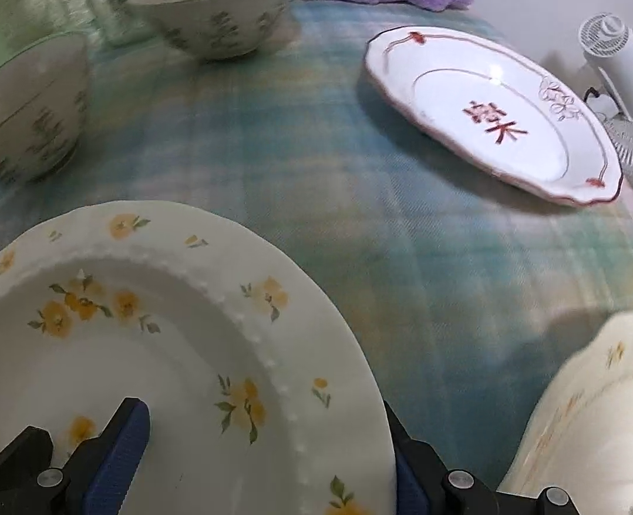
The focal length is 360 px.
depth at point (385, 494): 8 centimeters.
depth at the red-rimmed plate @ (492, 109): 21 centimeters.
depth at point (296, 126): 20 centimeters.
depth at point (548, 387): 9 centimeters.
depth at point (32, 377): 11 centimeters.
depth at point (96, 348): 12 centimeters.
